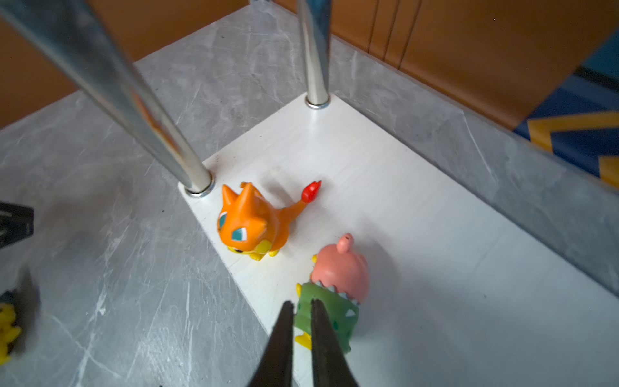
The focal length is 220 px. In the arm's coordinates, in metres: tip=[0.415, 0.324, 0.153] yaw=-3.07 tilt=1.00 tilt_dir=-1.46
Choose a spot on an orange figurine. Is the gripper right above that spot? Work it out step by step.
Orange figurine: pixel (252, 226)
Going straight down, the gripper lands at: (308, 318)
Error right in the picture ≈ -0.029 m
Error up in the picture ≈ 0.042 m
Picture right, in the arm's axes = (cos(yaw), sin(yaw)) = (cos(-3.07), sin(-3.07)) = (-0.997, -0.072)
Picture up, in the arm's axes = (-sin(yaw), cos(yaw)) = (0.072, -0.997)
Move = error right · picture right + error up · picture up = -0.029 · (-0.997, -0.072) + 0.042 · (0.072, -0.997) = (0.032, -0.040) m
Target = tip + move = (0.415, 0.324) + (0.032, -0.040) = (0.447, 0.284) m
Length of the move = √(0.032² + (-0.040)²) = 0.051 m
Lined up (within 0.02 m)? 0.051 ≥ 0.02, so no
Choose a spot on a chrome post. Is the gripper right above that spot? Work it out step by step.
Chrome post: pixel (61, 26)
Going straight down, the gripper lands at: (308, 318)
Error right in the picture ≈ -0.102 m
Error up in the picture ≈ 0.102 m
Picture right, in the arm's axes = (cos(yaw), sin(yaw)) = (cos(-3.07), sin(-3.07)) = (-0.997, -0.072)
Picture up, in the arm's axes = (-sin(yaw), cos(yaw)) = (0.072, -0.997)
Move = error right · picture right + error up · picture up = -0.102 · (-0.997, -0.072) + 0.102 · (0.072, -0.997) = (0.109, -0.094) m
Target = tip + move = (0.415, 0.324) + (0.109, -0.094) = (0.524, 0.230) m
Length of the move = √(0.109² + (-0.094)²) = 0.144 m
Lined up (within 0.02 m)? 0.144 ≥ 0.02, so no
